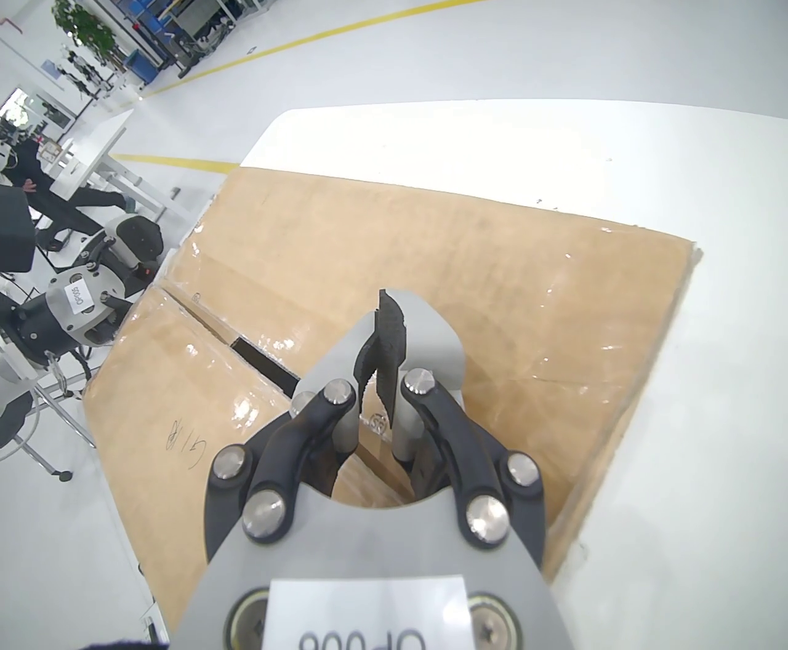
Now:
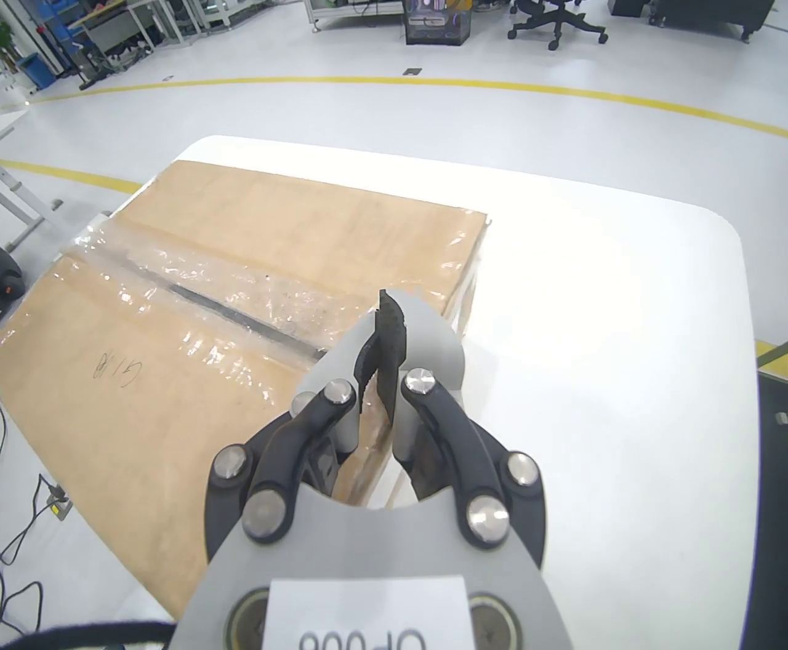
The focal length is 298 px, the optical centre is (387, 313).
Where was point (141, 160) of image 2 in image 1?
[239, 140]
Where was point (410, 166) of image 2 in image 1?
[514, 116]
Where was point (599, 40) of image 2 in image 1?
out of view
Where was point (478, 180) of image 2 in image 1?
[617, 126]
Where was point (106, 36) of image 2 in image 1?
[192, 19]
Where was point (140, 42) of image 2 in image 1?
[223, 18]
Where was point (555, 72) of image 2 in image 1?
out of view
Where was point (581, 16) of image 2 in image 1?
out of view
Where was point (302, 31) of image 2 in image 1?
out of view
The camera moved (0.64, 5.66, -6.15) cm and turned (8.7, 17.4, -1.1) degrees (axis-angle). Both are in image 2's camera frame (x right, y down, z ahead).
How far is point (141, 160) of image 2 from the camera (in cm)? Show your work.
In image 1: (239, 140)
Lens distortion: too large to triangulate
Depth ≈ 195.7 cm
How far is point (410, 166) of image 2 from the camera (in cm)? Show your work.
In image 1: (514, 116)
Lens distortion: too large to triangulate
Depth ≈ 47.8 cm
